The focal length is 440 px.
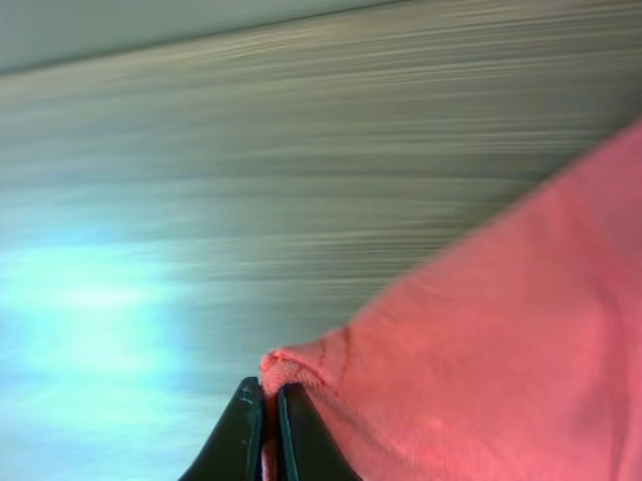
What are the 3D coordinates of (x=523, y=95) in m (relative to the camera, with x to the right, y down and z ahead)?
(0.113, -0.082, 0.255)

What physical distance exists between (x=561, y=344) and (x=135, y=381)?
0.244 metres

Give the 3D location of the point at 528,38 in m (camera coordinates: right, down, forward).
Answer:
(0.118, -0.116, 0.260)

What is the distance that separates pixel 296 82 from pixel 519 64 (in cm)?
13.0

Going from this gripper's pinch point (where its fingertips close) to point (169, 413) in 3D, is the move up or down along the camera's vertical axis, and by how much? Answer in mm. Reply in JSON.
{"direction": "down", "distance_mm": 69}

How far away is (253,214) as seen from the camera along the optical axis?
0.265 m

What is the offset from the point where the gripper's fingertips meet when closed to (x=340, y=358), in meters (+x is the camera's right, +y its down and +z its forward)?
(0.021, 0.035, 0.165)

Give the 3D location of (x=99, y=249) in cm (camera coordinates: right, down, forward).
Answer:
(-14.8, 0.6, 27.5)

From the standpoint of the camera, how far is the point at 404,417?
0.246m

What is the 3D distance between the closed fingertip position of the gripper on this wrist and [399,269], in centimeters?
16.4

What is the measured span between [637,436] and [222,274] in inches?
9.27

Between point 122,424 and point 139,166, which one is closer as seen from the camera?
point 122,424

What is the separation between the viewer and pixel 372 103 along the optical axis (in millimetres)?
266

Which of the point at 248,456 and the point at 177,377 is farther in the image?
the point at 177,377

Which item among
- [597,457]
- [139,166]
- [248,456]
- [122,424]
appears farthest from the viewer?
[139,166]

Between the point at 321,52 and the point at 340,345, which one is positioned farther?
the point at 321,52

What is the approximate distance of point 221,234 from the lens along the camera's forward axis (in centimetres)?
26.5

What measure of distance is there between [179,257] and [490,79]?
21.3cm

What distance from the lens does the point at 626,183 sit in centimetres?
25.1

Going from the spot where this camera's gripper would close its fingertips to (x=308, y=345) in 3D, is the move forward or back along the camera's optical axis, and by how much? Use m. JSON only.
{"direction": "forward", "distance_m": 0.154}

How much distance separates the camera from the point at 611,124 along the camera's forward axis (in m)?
0.246

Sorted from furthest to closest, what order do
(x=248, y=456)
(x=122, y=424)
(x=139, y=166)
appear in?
1. (x=139, y=166)
2. (x=122, y=424)
3. (x=248, y=456)

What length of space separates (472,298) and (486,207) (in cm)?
5.1

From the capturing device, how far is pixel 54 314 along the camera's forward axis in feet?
0.892

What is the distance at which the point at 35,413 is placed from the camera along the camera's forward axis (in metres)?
0.262

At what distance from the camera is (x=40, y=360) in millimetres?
268

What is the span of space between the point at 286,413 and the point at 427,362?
0.622 ft
